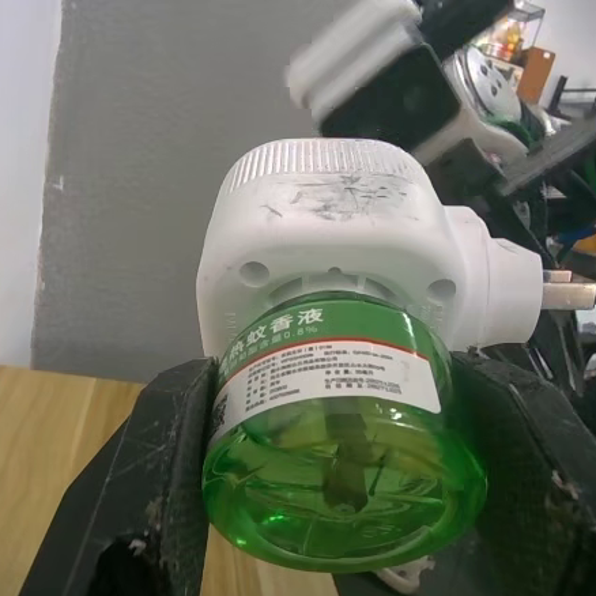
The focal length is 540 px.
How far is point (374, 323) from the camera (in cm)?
8.1
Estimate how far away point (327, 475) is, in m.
0.07
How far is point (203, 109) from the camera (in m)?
0.57
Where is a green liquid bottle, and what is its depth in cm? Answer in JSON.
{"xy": [342, 468], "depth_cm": 7.3}
